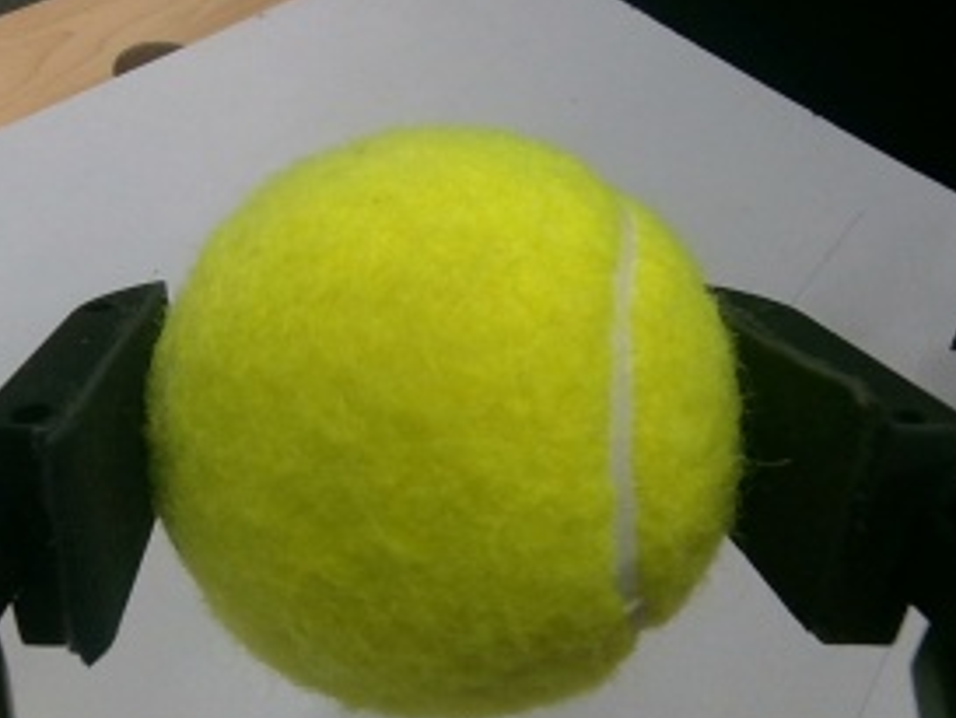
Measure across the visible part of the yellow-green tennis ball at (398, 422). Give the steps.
Physical size ≈ 6.8 cm
Edge pixels: (152, 422), (737, 422)
Apparent size = 737 − 152 = 585 px
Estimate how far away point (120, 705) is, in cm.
20.9
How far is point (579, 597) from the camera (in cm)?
7.5
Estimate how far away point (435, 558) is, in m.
0.074
